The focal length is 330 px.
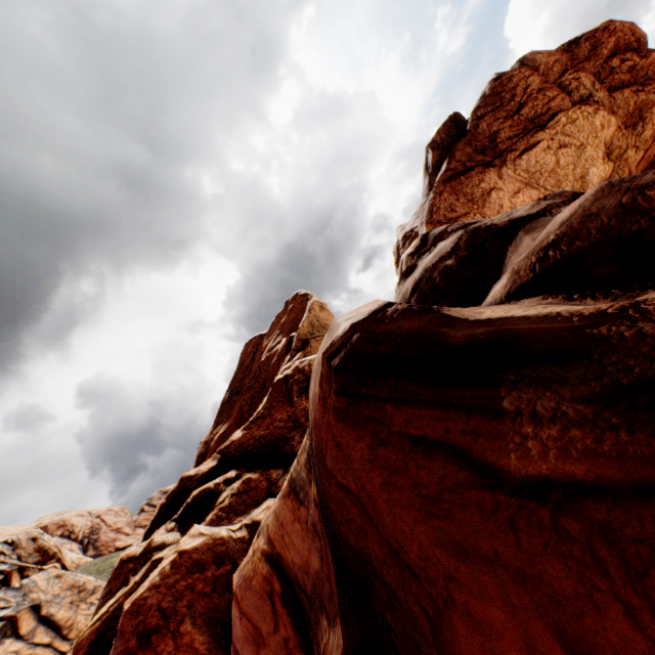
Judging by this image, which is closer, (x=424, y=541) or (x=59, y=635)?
(x=424, y=541)

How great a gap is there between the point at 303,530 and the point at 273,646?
1938mm

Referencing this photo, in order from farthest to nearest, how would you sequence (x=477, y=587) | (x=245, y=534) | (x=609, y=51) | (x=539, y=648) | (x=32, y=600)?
(x=32, y=600)
(x=609, y=51)
(x=245, y=534)
(x=477, y=587)
(x=539, y=648)

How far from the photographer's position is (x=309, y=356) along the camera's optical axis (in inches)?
690

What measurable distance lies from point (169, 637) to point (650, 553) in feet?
37.0

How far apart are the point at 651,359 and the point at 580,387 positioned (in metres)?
0.45

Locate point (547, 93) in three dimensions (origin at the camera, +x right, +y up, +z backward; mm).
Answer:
(15344, 16345, -22891)

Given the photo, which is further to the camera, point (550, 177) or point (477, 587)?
point (550, 177)

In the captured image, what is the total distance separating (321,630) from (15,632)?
31107 millimetres

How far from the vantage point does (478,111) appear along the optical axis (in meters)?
26.3

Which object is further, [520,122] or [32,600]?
[32,600]

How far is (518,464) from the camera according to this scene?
2.32 meters

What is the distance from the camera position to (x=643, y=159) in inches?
929

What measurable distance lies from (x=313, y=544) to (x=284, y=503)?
142cm

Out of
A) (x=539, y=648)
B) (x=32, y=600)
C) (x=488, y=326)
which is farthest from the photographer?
(x=32, y=600)

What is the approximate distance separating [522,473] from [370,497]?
1.42 m

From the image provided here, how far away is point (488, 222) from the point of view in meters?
7.04

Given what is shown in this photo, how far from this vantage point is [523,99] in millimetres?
23891

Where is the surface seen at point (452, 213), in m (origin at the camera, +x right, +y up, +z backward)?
(10.18, 9.27, -26.59)

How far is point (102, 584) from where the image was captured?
97.9 ft

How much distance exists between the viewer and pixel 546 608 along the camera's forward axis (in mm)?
1938

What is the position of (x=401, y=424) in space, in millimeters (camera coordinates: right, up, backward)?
(697, -908, -3076)

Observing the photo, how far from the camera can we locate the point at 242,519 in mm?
12219
